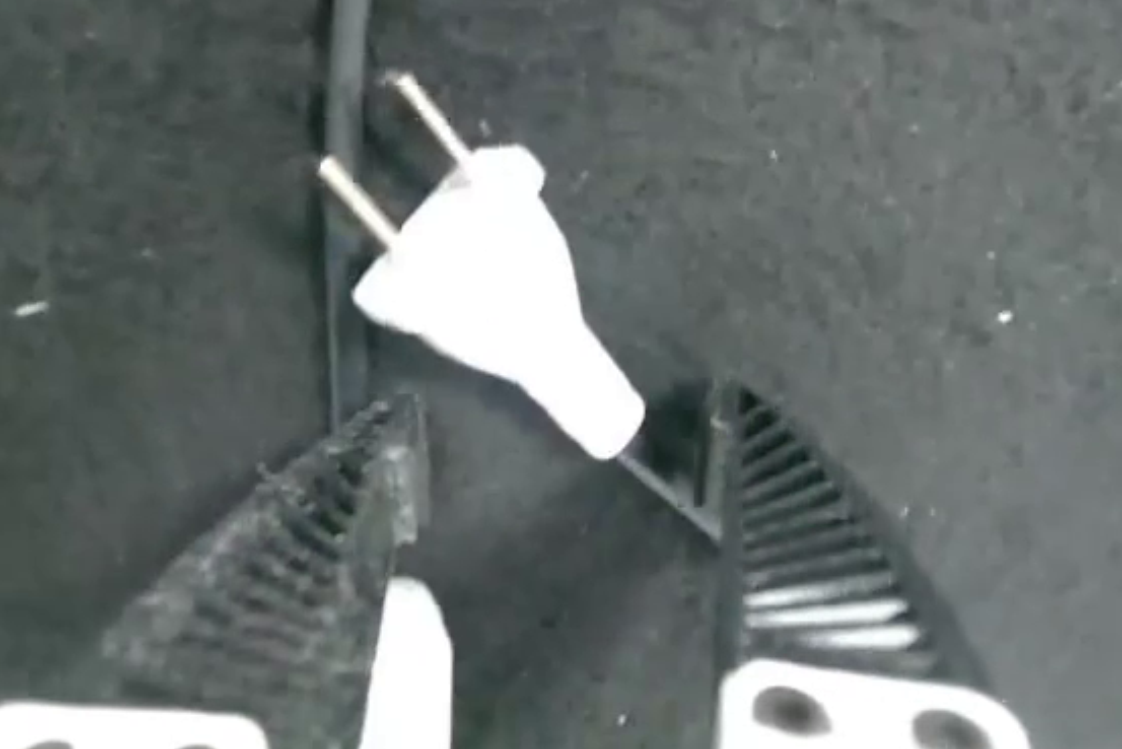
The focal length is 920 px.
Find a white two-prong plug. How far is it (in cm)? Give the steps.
Position in the image: (471, 277)
Opposite edges: (443, 354), (541, 197)
Apparent span = √((541 - 443)² + (354 - 197)²) = 185 px
Real span ≈ 2.3 cm
Distance from the camera = focal length × real span / apparent span = 920 × 2.3 / 185 = 11.4 cm
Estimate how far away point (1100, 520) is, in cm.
14.9
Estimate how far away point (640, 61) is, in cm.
11.1
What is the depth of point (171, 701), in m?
0.078
